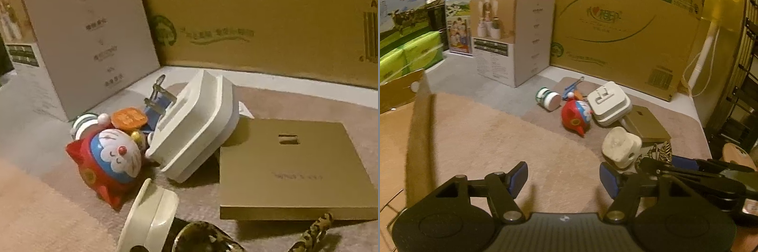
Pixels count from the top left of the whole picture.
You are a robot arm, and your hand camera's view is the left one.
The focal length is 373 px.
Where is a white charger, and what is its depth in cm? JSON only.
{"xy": [193, 130], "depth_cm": 21.7}
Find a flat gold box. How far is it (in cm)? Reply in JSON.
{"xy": [298, 176], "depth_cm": 20.4}
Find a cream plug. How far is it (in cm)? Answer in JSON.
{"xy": [146, 231], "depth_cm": 16.0}
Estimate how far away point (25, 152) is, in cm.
32.4
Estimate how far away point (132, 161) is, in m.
0.23
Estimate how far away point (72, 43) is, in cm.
32.5
